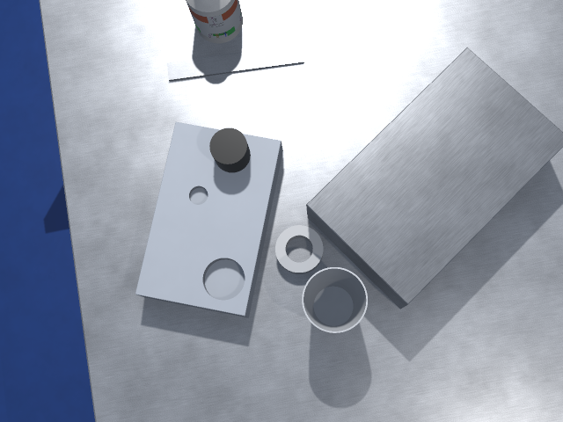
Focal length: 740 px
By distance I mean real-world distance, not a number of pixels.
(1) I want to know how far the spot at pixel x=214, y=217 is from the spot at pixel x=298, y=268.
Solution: Approximately 114 millimeters.
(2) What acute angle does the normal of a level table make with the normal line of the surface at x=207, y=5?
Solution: Approximately 55 degrees.
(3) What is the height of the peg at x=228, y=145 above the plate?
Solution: Approximately 39 millimeters.
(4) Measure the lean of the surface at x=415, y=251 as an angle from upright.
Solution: Approximately 90 degrees.
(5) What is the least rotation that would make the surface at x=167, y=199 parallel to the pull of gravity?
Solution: Approximately 90 degrees.
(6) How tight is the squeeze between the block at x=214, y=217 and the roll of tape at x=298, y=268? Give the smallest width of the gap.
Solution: Approximately 16 millimeters.
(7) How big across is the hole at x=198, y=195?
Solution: Approximately 22 millimeters.
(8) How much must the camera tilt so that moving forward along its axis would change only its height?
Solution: Approximately 11 degrees.
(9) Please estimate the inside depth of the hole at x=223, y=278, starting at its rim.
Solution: Approximately 14 millimeters.
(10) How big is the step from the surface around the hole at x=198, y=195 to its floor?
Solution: Approximately 9 millimeters.
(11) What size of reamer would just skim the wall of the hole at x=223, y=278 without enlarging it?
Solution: Approximately 48 millimeters.
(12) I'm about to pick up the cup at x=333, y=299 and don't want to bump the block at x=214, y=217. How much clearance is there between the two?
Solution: Approximately 65 millimeters.
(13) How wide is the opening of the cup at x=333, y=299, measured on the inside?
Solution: Approximately 65 millimeters.
